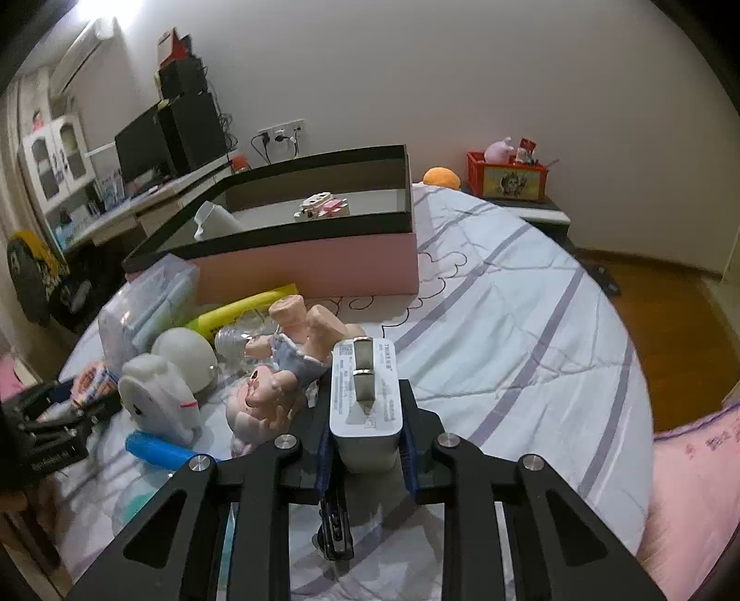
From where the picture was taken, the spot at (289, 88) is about 94.5 centimeters away.
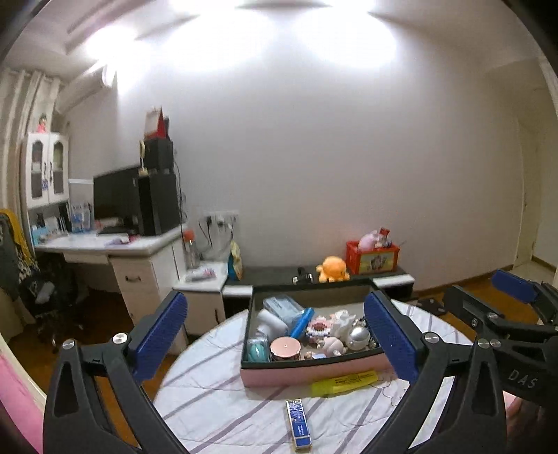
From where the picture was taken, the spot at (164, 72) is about 116.9 centimeters away.
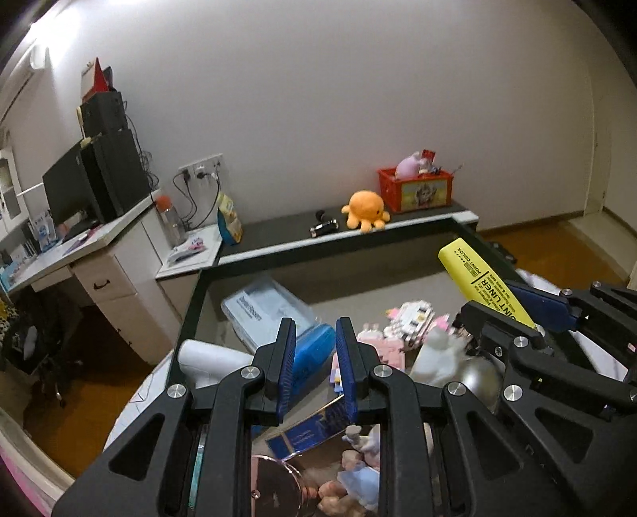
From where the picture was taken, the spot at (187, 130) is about 91.7 centimeters away.
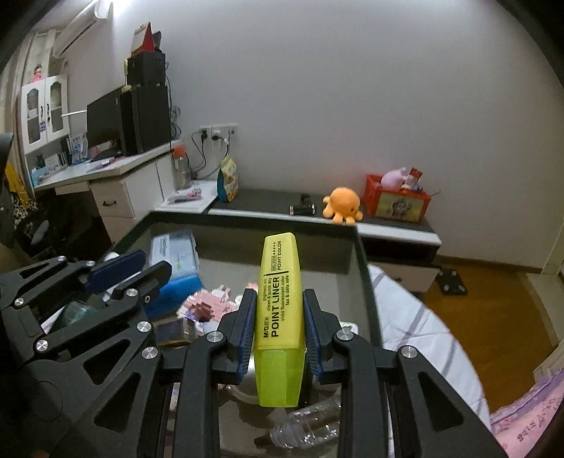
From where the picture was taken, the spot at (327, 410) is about 9.9 centimeters away.
